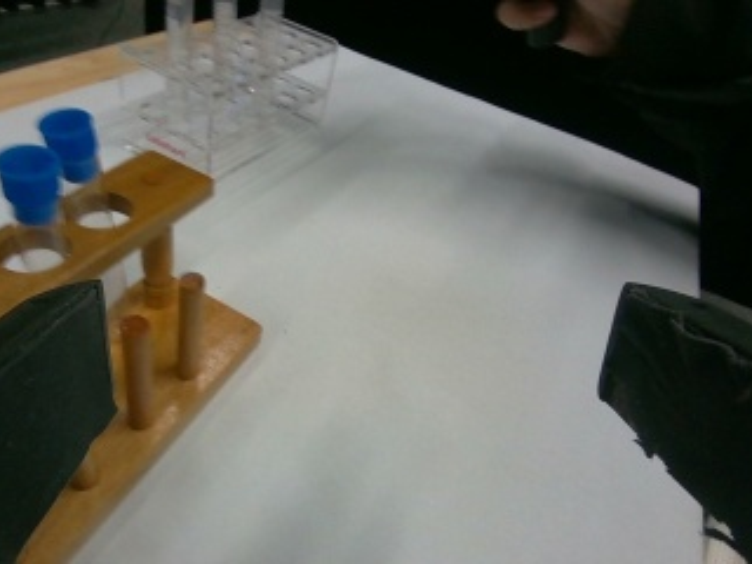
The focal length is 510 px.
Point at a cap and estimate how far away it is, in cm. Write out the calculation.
Pixel: (27, 163)
Opposite edges: (28, 146), (28, 224)
Apparent size = 224 - 146 = 78 px
Actual size: about 2.2 cm
Depth = focal length * actual size / apparent size = 510 * 2.2 / 78 = 14.4 cm
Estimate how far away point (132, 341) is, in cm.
16.7
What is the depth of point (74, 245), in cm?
17.0
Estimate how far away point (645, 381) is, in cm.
7.8
